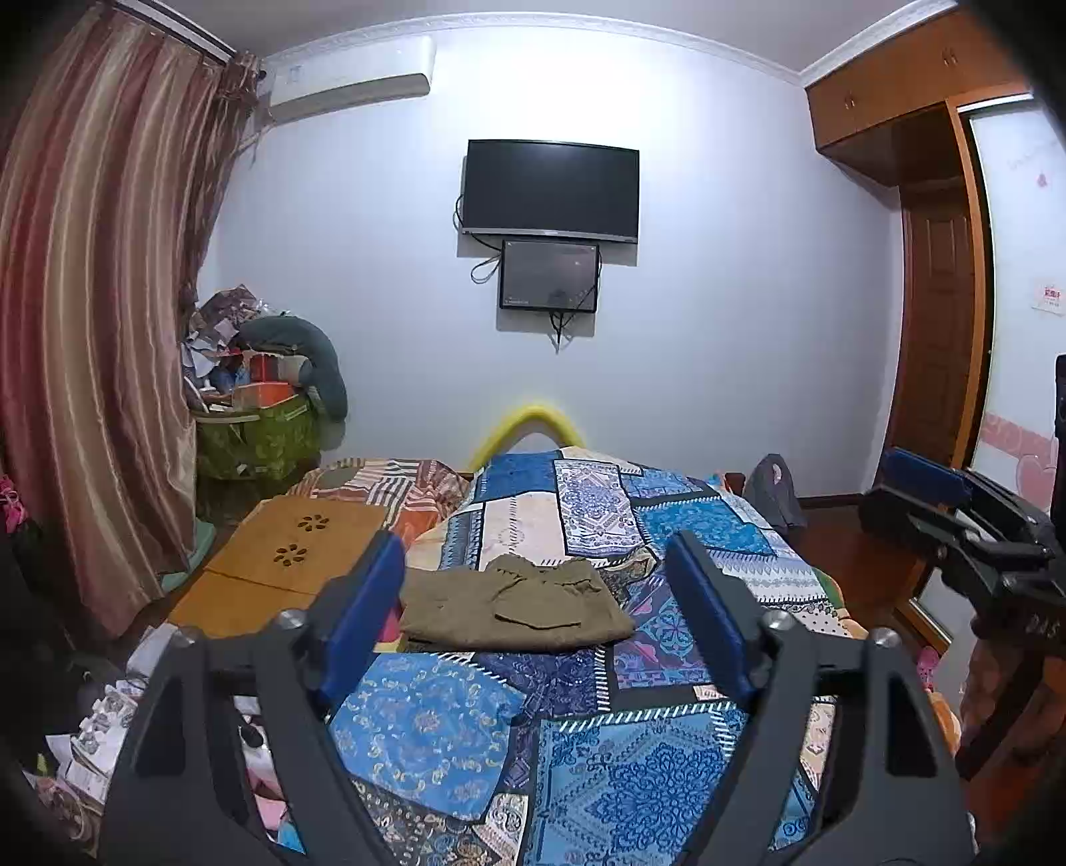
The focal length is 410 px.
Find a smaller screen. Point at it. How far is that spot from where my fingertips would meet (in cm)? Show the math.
Where the fingertips would meet: pixel (534, 535), depth ~ 13.1 cm
Smaller screen: pixel (550, 277), depth ~ 158.3 cm
Forward = object depth - fingertip depth = 158.3 - 13.1 = 145.2 cm
Right of the fingertips ~ 6.4 cm
Down from the fingertips ~ -64.9 cm
Distance = sqrt(forward**2 + right**2 + down**2) = sqrt(145.2**2 + 6.4**2 + (-64.9)**2) = 159.2 cm
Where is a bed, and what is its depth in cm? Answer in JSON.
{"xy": [667, 767], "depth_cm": 26.7}
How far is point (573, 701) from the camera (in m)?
0.39
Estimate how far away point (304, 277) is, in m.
1.60
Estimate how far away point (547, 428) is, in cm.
181.4
